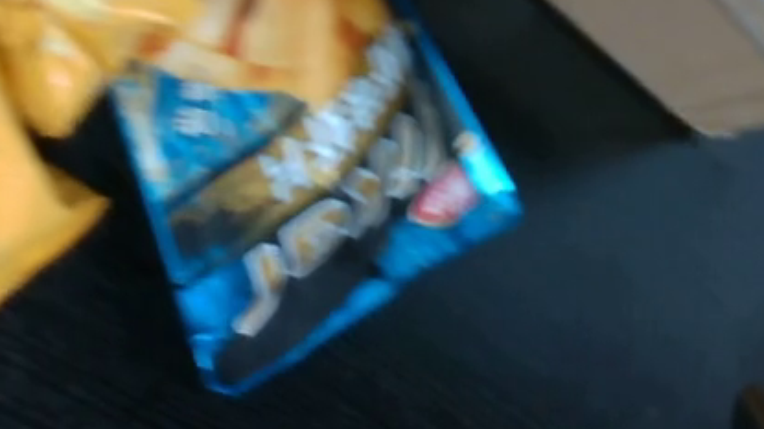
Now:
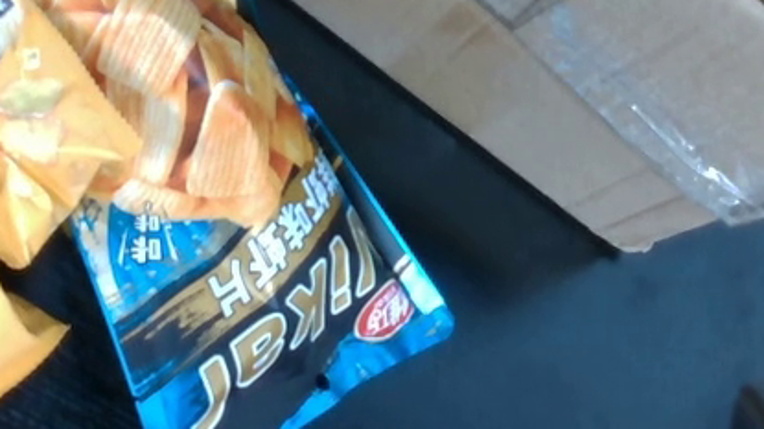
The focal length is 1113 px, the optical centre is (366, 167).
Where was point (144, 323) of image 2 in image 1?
[189, 203]
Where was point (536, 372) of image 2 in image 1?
[600, 265]
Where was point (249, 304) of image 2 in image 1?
[307, 189]
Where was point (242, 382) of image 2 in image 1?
[297, 272]
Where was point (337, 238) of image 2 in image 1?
[405, 116]
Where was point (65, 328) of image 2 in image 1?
[101, 201]
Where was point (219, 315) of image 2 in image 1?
[273, 199]
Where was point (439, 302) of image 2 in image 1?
[505, 187]
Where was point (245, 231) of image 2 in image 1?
[304, 106]
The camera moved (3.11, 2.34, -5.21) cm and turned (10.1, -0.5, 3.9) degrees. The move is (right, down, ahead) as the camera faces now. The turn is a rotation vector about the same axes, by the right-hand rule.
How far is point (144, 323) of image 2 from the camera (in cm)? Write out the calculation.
Match in image 1: (189, 203)
Lens distortion: small
Without the rotation = (189, 203) rotated by (-10.1, 0.5, -3.9) degrees = (205, 414)
Parallax in y = 414 - 323 = 91 px
Pixels from centre = 414 - 167 = 247 px
Depth = (focal length * move down - pixels from centre * move ahead) / parallax = (1113 * 2.34 - 247 * (-5.21)) / 91 = (2604.42 - (-1286.87)) / 91 = 3891.29 / 91 = 42.8 cm
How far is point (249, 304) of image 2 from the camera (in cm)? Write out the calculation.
Match in image 1: (307, 189)
Lens distortion: small
Without the rotation = (307, 189) rotated by (-10.1, 0.5, -3.9) degrees = (324, 392)
Parallax in y = 392 - 304 = 88 px
Pixels from centre = 392 - 167 = 225 px
Depth = (focal length * move down - pixels from centre * move ahead) / parallax = (1113 * 2.34 - 225 * (-5.21)) / 88 = (2604.42 - (-1172.25)) / 88 = 3776.67 / 88 = 42.9 cm
